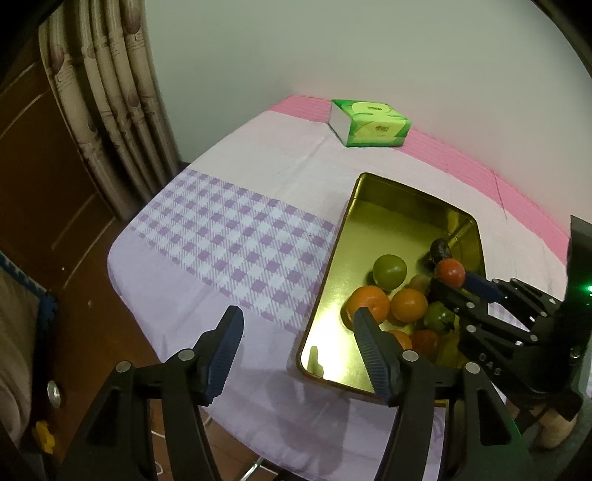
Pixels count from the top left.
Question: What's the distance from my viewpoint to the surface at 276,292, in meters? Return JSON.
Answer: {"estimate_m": 0.225}

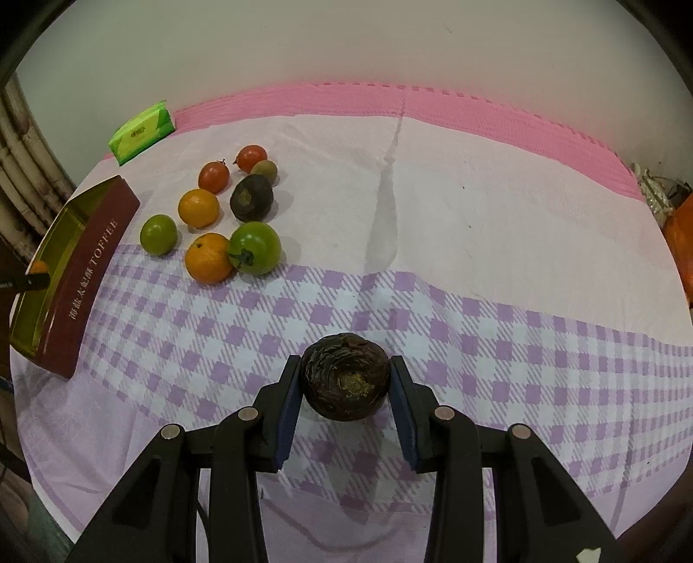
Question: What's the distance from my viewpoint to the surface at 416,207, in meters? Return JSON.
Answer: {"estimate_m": 0.200}

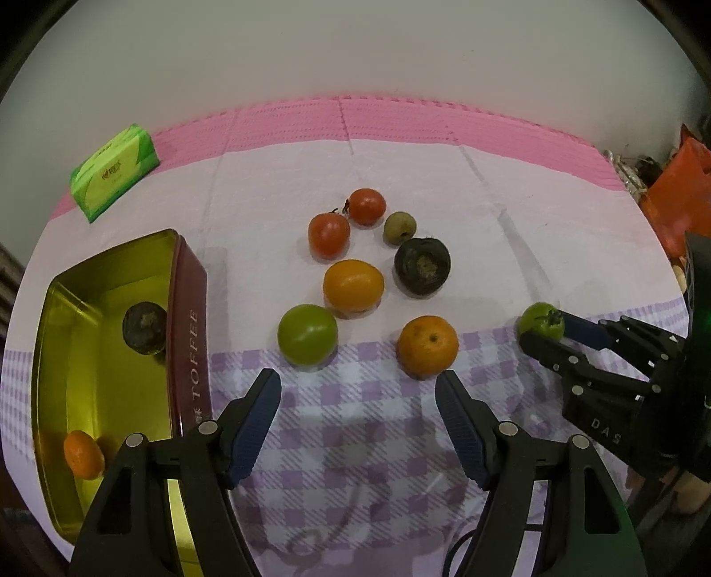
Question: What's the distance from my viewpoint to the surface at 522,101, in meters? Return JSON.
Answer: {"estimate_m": 0.342}

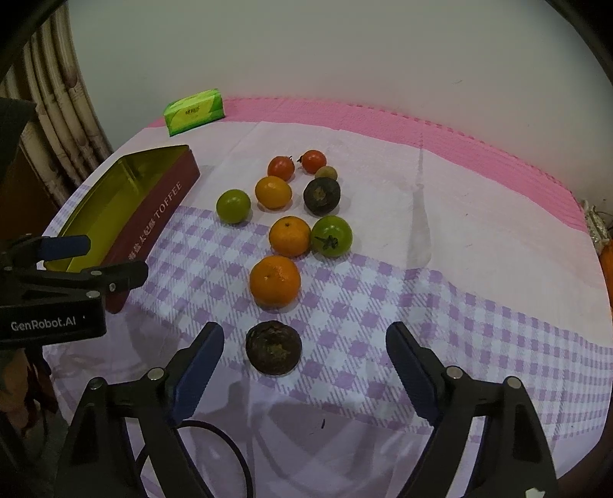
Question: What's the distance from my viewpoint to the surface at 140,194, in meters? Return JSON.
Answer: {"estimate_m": 0.294}

